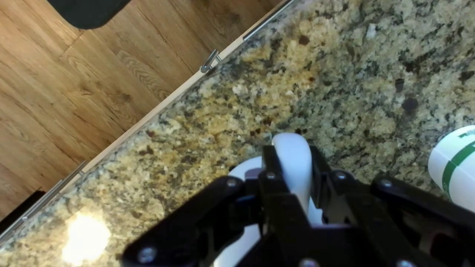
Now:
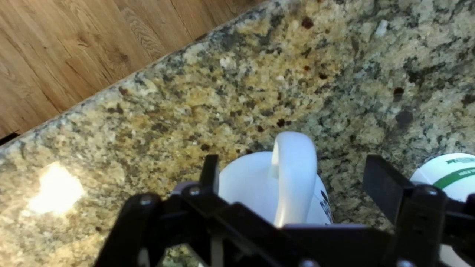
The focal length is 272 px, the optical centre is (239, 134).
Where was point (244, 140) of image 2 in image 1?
hidden
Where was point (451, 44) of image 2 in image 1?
[437, 31]
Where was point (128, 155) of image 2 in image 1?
[164, 190]
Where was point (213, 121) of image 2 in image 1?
[236, 143]
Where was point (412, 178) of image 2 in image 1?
[430, 158]
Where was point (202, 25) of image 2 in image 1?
[194, 51]
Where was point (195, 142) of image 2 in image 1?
[223, 166]
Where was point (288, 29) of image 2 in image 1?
[288, 49]
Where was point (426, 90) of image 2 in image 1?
[424, 75]
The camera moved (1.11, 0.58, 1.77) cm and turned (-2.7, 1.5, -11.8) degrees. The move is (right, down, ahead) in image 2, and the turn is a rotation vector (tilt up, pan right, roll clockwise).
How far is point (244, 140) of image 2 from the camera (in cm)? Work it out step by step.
Same point in image 1: hidden, so can't triangulate
Depth ≈ 21.8 cm
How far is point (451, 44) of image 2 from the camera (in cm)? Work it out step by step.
Same point in image 1: (437, 31)
Lens distortion: small
Without the rotation = (437, 31) rotated by (2.7, -1.5, 11.8) degrees = (447, 61)
Disparity in y = 61 − 44 = 17 px
Pixels from centre = 61 − 134 = -73 px
Depth = (focal length × move down − pixels from centre × move ahead) ÷ disparity = (272 × 0.58 − (-73) × 1.77) ÷ 17 = (157.76 − (-129.21)) ÷ 17 = 286.97 ÷ 17 = 16.9 cm
